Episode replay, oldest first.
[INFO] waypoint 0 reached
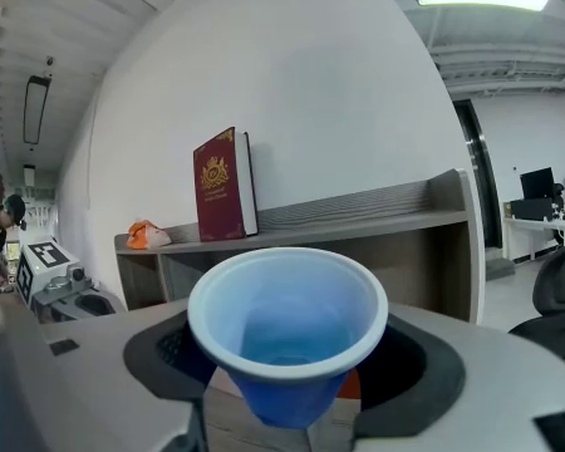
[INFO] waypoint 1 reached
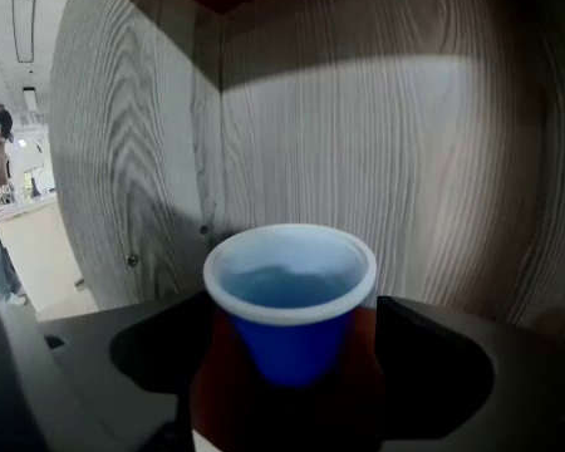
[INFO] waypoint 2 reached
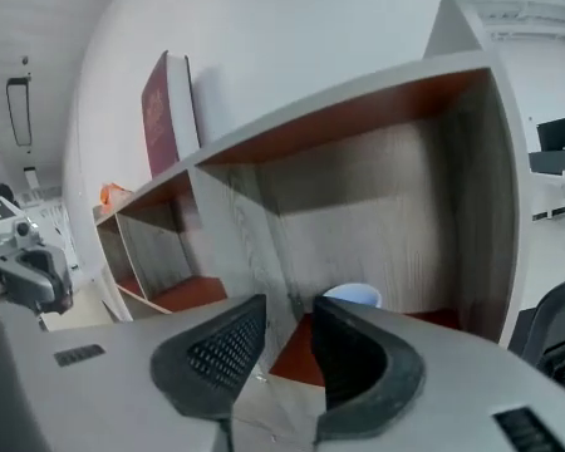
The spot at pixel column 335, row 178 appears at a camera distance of 24.1cm.
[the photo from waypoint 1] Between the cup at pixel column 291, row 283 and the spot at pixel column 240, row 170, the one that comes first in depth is the cup at pixel column 291, row 283.
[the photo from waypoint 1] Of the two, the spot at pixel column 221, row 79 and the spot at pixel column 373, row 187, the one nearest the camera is the spot at pixel column 373, row 187.
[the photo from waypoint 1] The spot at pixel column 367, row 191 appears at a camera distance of 11.7cm.
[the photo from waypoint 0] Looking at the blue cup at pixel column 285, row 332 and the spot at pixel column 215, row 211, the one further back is the spot at pixel column 215, row 211.
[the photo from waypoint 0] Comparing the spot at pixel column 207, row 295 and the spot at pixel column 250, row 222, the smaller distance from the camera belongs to the spot at pixel column 207, row 295.
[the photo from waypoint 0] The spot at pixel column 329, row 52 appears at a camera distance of 33.1cm.
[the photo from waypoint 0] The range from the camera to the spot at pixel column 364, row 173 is 33.2cm.
